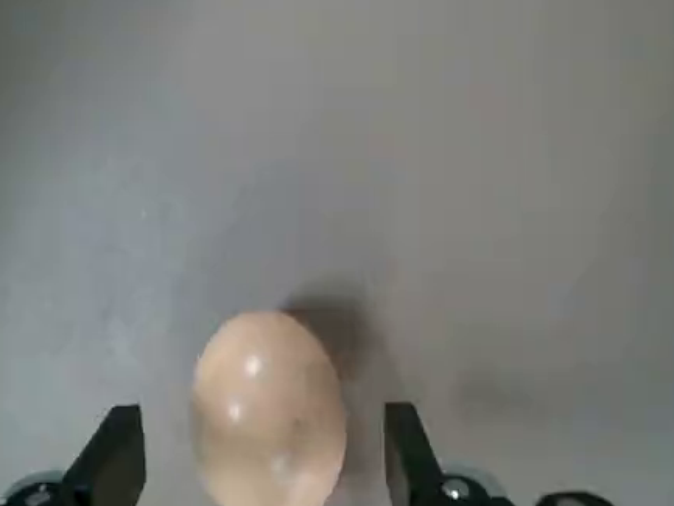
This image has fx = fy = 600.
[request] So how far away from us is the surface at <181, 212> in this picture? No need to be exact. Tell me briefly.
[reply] The surface at <181, 212> sits about 19 centimetres away.
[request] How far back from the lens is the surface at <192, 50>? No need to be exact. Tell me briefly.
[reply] I'd say 19 centimetres.
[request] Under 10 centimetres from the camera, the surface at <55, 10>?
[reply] No
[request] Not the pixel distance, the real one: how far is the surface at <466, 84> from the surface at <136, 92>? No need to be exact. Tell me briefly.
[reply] Around 11 centimetres, point to point.
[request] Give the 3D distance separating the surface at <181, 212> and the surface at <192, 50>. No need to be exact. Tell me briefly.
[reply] They're about 5 centimetres apart.
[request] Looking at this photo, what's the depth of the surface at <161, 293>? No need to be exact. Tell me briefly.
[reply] I'd say 20 centimetres.
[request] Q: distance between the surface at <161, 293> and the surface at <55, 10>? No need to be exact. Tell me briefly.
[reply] ~11 centimetres
